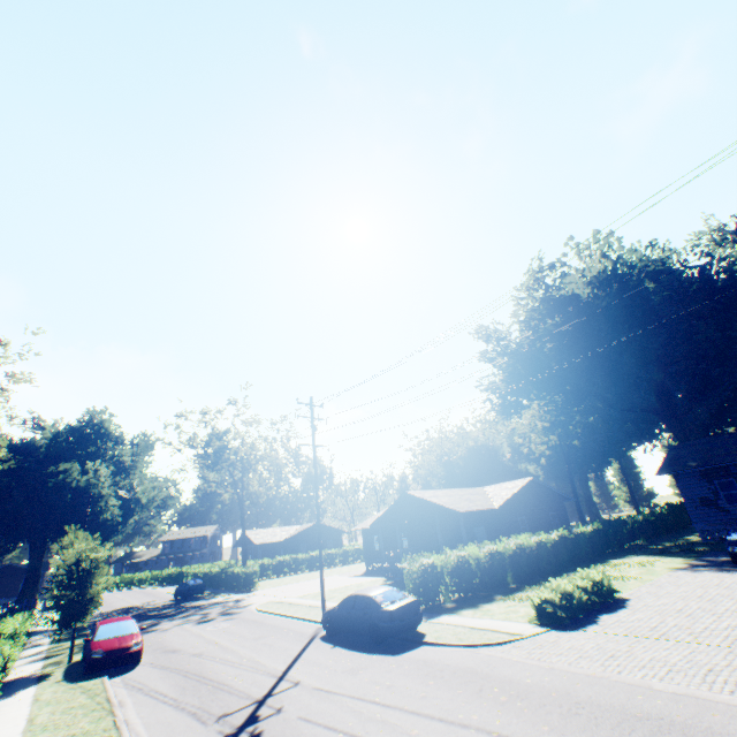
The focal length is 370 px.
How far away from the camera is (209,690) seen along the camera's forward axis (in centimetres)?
1130

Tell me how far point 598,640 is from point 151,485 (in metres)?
65.2

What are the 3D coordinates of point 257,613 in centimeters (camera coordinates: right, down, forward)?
(-716, 1576, 2373)

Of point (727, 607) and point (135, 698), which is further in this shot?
point (727, 607)

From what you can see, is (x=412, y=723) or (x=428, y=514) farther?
(x=428, y=514)

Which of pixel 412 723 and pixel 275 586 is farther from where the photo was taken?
pixel 275 586

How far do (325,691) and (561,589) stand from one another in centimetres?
994

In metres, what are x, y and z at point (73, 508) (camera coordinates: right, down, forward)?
(-41.00, 19.42, 51.16)

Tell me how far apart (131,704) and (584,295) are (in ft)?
158

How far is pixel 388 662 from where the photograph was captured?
11656 millimetres

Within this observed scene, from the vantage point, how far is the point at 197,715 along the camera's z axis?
9625 mm

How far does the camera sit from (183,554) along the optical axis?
257ft

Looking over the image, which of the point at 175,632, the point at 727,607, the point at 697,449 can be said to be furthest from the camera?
the point at 697,449

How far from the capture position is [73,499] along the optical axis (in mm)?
52719

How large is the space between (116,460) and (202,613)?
150 feet

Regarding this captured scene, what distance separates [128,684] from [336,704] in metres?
8.87

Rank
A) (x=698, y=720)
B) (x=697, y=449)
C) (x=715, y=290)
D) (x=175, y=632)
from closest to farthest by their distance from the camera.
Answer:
(x=698, y=720), (x=175, y=632), (x=697, y=449), (x=715, y=290)

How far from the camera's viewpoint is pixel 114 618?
16750 millimetres

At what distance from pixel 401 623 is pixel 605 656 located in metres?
6.63

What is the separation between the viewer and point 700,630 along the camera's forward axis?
1094 cm

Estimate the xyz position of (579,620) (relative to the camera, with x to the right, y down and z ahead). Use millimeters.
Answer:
(7715, 9186, 13453)

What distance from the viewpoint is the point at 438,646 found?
1255cm

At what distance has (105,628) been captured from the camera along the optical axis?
1595 centimetres
